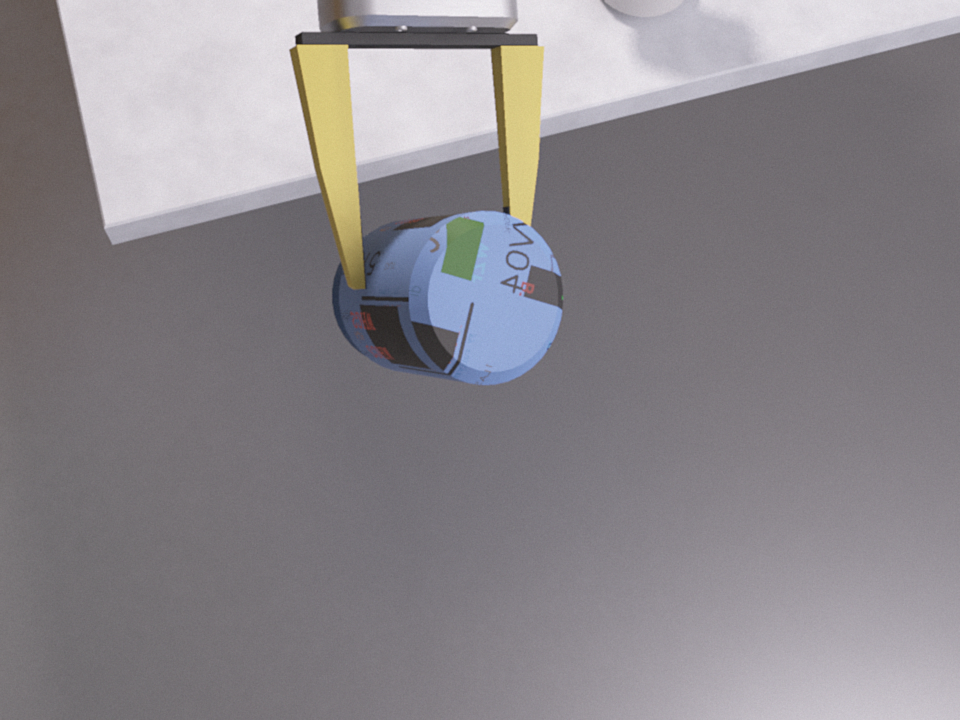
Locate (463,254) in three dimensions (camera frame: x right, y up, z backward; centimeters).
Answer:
(-0.7, 4.4, -51.1)

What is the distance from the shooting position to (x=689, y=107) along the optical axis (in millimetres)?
2114

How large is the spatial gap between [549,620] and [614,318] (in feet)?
1.614

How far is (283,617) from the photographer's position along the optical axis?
174.7 centimetres

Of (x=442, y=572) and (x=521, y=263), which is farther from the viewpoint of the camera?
(x=442, y=572)

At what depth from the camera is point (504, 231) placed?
1.704 feet

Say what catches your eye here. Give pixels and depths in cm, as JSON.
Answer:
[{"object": "jar", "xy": [453, 297], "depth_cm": 51.1}]

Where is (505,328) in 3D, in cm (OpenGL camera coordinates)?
(1.1, 1.3, -52.2)

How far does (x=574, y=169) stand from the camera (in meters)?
2.059

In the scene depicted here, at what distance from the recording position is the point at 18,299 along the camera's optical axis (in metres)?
1.946

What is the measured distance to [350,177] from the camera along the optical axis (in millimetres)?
540

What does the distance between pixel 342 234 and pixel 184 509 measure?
1.351 meters

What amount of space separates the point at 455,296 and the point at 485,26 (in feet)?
0.423

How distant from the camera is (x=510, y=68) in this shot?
571 millimetres

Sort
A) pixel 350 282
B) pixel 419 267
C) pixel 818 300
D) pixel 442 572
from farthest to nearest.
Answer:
pixel 818 300 → pixel 442 572 → pixel 350 282 → pixel 419 267

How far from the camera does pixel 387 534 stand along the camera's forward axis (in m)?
1.799

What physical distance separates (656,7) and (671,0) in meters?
0.014

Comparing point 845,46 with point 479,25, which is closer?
point 479,25
